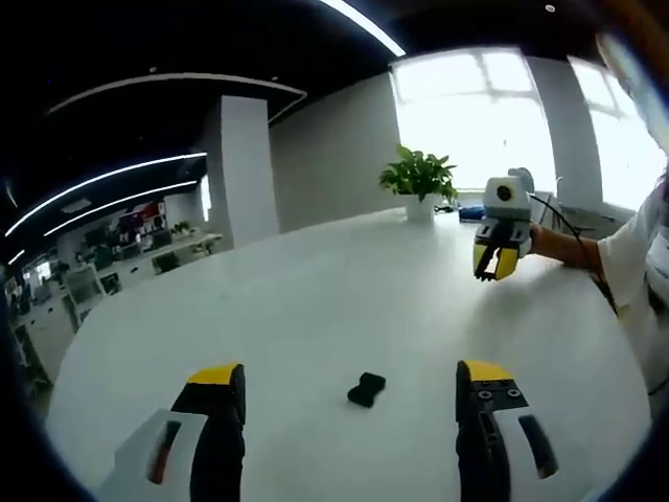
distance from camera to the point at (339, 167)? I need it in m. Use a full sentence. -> Measured from the camera, the point at (339, 167) is 2.85 m away.
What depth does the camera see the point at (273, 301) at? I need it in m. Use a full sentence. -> The estimated depth of the point at (273, 301) from the camera is 0.34 m.
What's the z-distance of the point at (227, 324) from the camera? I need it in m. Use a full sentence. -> Relative to the camera, the point at (227, 324) sits at a depth of 0.28 m.
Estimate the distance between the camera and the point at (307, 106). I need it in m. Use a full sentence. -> The point at (307, 106) has a depth from the camera of 2.81 m.
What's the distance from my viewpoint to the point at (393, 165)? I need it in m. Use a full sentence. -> The range from the camera to the point at (393, 165) is 0.93 m.
